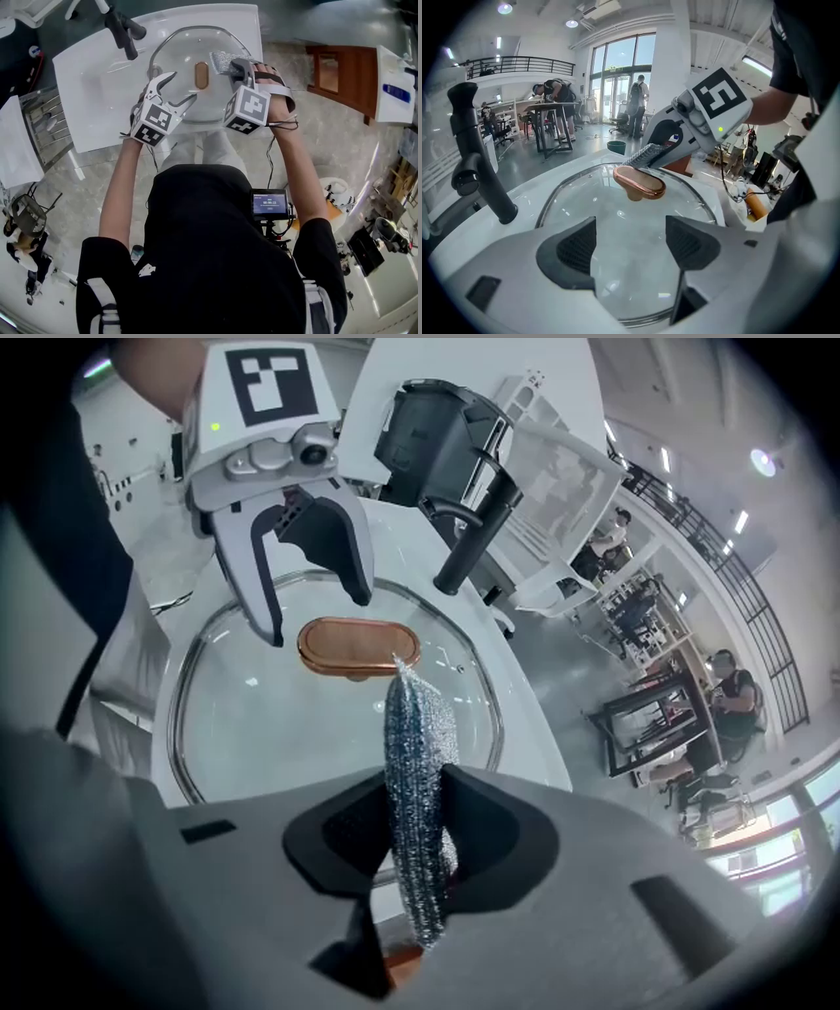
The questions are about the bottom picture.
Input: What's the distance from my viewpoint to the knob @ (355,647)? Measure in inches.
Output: 4.4 inches
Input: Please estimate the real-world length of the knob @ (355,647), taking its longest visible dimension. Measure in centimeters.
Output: 7.3 centimeters
